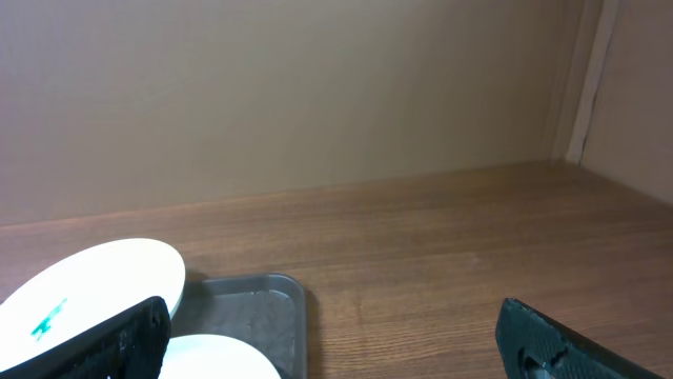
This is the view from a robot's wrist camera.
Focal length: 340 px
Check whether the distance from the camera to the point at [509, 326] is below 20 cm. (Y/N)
Y
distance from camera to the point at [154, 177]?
roughly 59 cm
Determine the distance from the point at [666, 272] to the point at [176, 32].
roughly 69 cm
